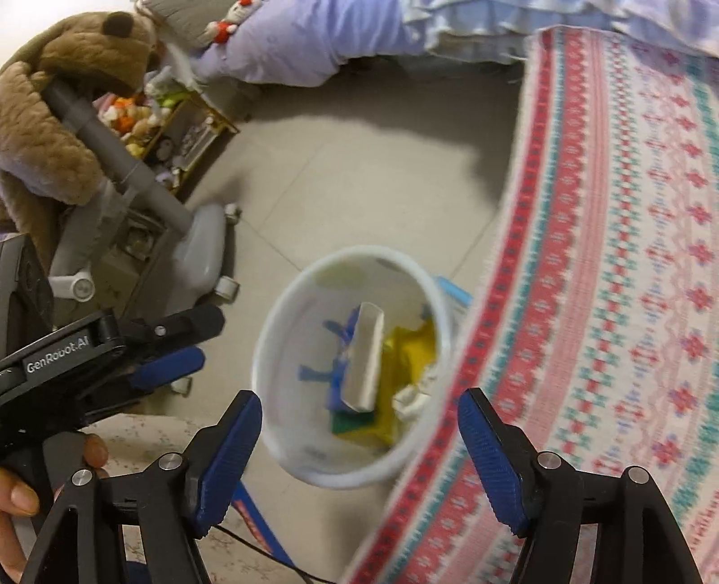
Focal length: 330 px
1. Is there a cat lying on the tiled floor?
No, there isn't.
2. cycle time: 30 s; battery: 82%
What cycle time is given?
30 s
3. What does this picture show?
Black gripper jaws with blue pads are held above a white bin with some rubbish in it, between a patterned cloth and a wheeled grey stand on a tiled floor.
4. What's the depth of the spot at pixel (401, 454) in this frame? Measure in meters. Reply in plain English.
Roughly 0.184 m.
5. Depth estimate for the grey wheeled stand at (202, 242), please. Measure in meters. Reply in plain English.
0.873 m.
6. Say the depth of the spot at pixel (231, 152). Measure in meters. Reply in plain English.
Approximately 1.309 m.
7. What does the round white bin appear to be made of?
It appears to be made of plastic.
